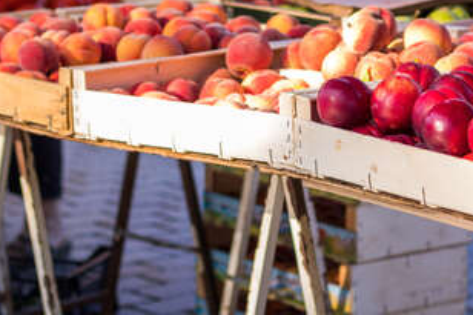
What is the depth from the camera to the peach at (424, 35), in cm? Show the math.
Edges: (402, 34), (452, 40)
True size across the view ≈ 11.5 cm
Size in pixels = sqrt((452 - 402)^2 + (40 - 34)^2) = 50 px
Focal length ≈ 1280 px
Distance = focal length * true size / size in pixels = 1280 * 11.5 / 50 = 294.4 cm
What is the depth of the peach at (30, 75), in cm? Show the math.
Edges: (14, 73), (47, 78)
True size across the view ≈ 8.0 cm
Size in pixels = sqrt((47 - 14)^2 + (78 - 73)^2) = 33 px
Distance = focal length * true size / size in pixels = 1280 * 8.0 / 33 = 310.3 cm
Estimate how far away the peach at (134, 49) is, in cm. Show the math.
Edges: (116, 61), (151, 37)
True size across the view ≈ 10.5 cm
Size in pixels = sqrt((151 - 116)^2 + (61 - 37)^2) = 42 px
Distance = focal length * true size / size in pixels = 1280 * 10.5 / 42 = 320.0 cm
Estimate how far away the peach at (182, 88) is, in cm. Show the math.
Edges: (165, 89), (199, 89)
True size across the view ≈ 8.0 cm
Size in pixels = 199 - 165 = 34 px
Distance = focal length * true size / size in pixels = 1280 * 8.0 / 34 = 301.2 cm
